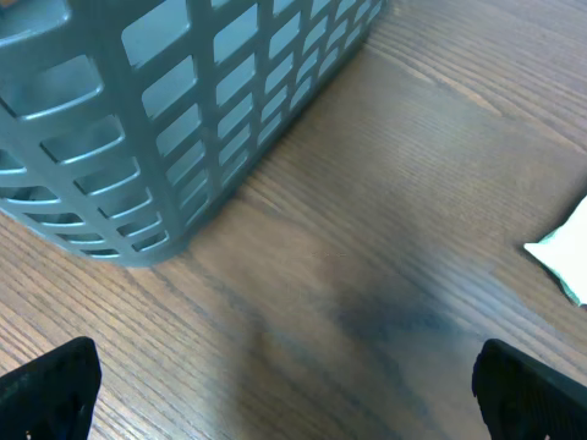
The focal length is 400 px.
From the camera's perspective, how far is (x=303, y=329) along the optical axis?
23.3cm

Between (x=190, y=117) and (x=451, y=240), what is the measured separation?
0.190m

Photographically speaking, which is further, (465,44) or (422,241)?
(465,44)

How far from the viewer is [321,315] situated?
23.8 centimetres

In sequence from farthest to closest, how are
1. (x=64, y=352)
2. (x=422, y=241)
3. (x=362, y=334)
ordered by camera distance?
(x=422, y=241)
(x=362, y=334)
(x=64, y=352)

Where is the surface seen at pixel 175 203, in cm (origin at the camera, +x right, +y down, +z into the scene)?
(-5.5, -0.8, 18.4)

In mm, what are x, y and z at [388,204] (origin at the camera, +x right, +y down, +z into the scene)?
(66, -11, 278)

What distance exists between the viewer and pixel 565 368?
233 mm

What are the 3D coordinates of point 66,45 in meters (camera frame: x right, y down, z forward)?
(-0.051, -0.039, 0.088)

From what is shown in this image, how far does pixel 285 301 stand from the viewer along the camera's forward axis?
0.789 feet

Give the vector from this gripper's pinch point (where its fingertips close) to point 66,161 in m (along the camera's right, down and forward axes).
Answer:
(-0.068, -0.052, 0.027)

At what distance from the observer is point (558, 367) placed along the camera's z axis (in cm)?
23.3

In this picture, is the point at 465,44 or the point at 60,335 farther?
the point at 465,44

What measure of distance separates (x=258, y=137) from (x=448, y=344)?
0.546 ft

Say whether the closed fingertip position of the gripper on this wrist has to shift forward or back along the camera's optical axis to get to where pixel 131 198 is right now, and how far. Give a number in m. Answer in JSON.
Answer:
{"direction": "forward", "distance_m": 0.075}

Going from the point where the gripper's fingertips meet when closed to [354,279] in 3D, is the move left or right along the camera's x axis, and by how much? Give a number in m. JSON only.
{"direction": "right", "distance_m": 0.041}

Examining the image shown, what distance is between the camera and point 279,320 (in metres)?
0.235

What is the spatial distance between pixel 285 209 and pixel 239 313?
7.6 centimetres

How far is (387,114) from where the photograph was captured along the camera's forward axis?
31.7 centimetres

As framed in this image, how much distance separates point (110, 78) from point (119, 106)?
0.010 metres

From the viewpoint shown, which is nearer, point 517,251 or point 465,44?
point 517,251

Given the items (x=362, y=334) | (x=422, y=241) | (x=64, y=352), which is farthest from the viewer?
(x=422, y=241)

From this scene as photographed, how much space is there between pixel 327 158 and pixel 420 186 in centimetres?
7.0

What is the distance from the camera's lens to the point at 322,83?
0.300m

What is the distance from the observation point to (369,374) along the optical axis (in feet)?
0.735

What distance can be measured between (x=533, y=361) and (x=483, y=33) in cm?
38.1

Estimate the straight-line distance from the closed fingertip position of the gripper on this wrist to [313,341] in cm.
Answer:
14.1
